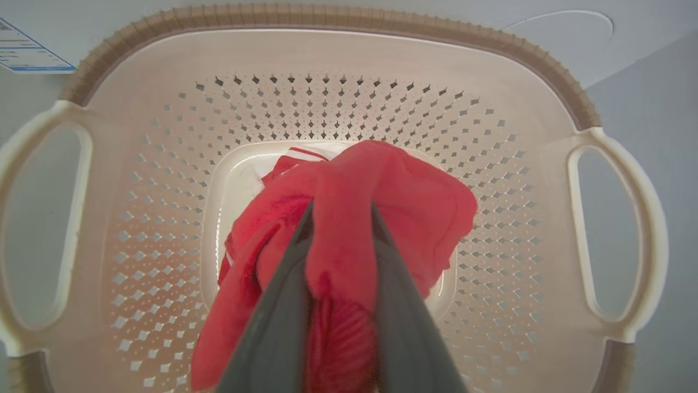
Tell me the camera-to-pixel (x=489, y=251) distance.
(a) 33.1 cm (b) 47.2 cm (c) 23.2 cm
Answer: (c) 23.2 cm
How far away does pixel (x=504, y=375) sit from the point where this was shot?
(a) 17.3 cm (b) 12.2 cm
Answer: (a) 17.3 cm
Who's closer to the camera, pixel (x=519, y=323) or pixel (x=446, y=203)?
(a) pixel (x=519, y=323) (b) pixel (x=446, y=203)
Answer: (b) pixel (x=446, y=203)
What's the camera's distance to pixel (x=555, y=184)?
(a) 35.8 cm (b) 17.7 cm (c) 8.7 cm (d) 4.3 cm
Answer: (b) 17.7 cm
